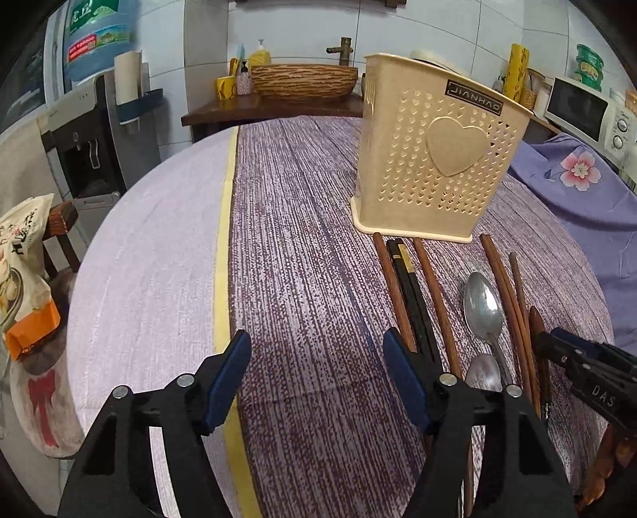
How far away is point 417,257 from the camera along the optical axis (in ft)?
0.671

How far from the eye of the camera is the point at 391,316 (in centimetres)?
16.3

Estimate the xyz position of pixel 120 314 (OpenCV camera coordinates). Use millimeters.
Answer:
(-155, 36, 143)

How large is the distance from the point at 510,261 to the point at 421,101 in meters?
0.196

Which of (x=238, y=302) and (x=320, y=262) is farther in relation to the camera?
(x=320, y=262)

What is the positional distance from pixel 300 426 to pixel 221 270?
12.6cm

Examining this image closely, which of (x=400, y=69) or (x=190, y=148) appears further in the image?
(x=190, y=148)

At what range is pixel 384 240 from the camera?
21.5 cm

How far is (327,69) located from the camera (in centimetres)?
56.0

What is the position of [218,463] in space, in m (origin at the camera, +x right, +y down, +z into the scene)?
(-0.053, 0.103, 0.090)

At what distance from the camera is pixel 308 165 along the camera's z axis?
311mm

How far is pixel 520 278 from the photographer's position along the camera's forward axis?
19.4 cm

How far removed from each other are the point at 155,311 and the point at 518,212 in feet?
1.601

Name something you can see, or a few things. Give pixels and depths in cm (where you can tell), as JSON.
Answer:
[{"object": "cream utensil holder", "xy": [434, 155], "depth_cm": 15.8}, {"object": "snack bag", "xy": [20, 271]}, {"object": "water dispenser", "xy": [92, 132]}]

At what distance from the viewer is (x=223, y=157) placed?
0.317m

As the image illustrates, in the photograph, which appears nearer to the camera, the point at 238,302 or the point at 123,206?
the point at 238,302

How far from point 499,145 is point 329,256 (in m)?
0.177

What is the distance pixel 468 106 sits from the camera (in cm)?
12.2
